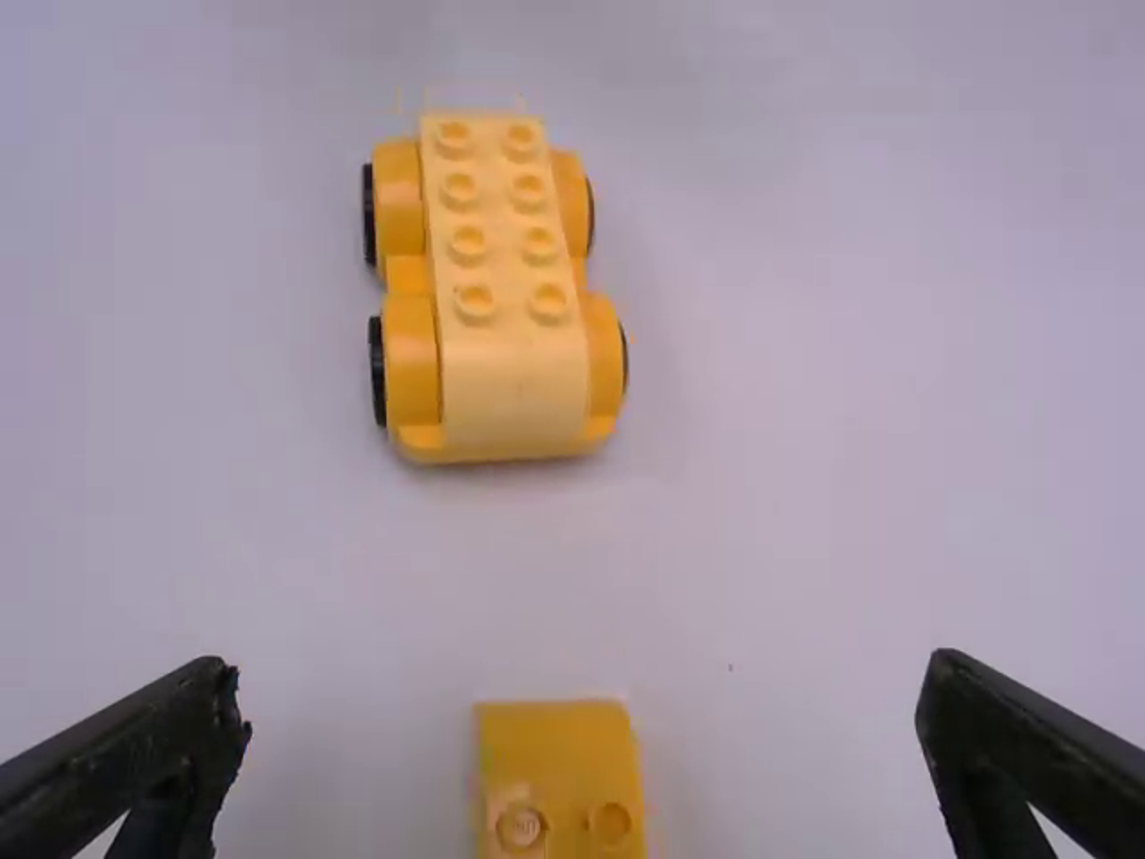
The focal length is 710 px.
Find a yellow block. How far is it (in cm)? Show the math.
Position in the image: (559, 768)
Opposite edges: (478, 780), (639, 780)
Span in pixels = 639 - 478 = 161 px
Actual span ≈ 3.1 cm
Distance from the camera = focal length * actual span / span in pixels = 710 * 3.1 / 161 = 13.7 cm
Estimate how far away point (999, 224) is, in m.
0.262
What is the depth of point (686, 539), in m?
0.182
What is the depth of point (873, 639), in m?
0.181
